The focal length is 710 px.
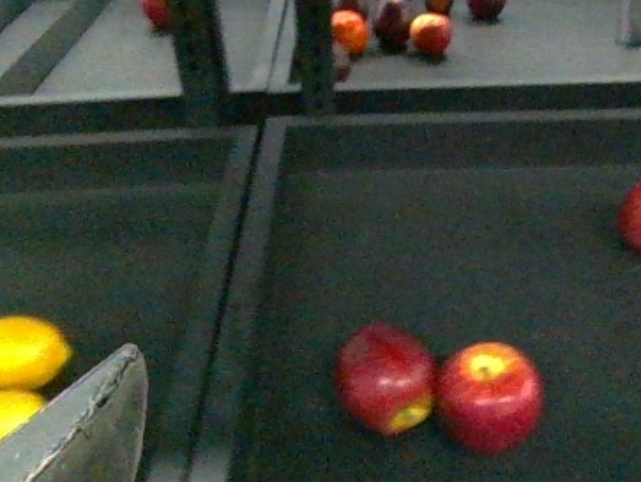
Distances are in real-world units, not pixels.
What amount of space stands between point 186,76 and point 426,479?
0.56 meters

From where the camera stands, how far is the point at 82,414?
0.09 metres

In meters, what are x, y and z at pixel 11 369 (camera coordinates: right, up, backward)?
(-0.265, -0.111, -0.631)

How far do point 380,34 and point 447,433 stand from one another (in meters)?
0.84

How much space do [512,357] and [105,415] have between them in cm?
50.5

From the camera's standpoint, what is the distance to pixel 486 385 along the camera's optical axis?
0.54m

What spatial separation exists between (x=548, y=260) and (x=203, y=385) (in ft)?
1.38

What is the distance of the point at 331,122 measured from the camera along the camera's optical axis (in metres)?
0.90

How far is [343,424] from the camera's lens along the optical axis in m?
0.59

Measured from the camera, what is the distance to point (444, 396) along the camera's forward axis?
1.827ft

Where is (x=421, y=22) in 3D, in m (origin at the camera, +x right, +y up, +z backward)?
(0.173, 0.375, -1.183)

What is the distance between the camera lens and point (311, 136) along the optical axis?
91.0cm

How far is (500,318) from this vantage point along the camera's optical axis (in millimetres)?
701

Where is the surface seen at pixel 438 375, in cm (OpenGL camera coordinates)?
(9.8, -11.1, -57.8)

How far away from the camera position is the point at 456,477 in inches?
21.67

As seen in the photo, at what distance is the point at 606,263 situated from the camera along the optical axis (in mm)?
758

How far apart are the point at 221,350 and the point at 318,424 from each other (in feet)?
0.34

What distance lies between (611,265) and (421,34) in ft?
1.92
